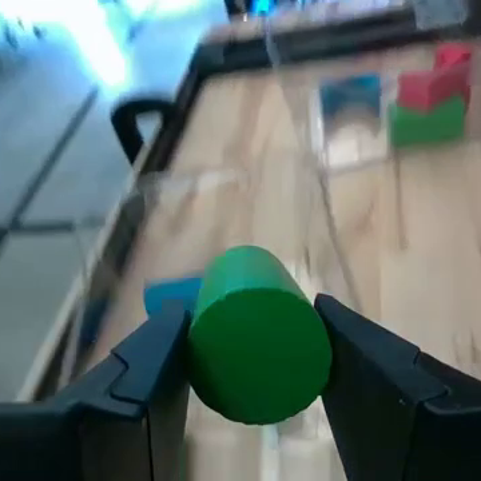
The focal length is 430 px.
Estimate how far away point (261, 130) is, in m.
0.499
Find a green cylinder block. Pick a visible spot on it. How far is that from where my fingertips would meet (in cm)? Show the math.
Where the fingertips would meet: pixel (248, 320), depth ~ 11.0 cm
Green cylinder block: pixel (259, 333), depth ~ 8.7 cm
Forward = object depth - fingertip depth = 8.7 - 11.0 = -2.3 cm
Right of the fingertips ~ 0.0 cm
Down from the fingertips ~ -0.1 cm
Distance = sqrt(forward**2 + right**2 + down**2) = sqrt((-2.3)**2 + 0.0**2 + (-0.1)**2) = 2.3 cm
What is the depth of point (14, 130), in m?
2.851
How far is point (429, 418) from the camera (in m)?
0.057
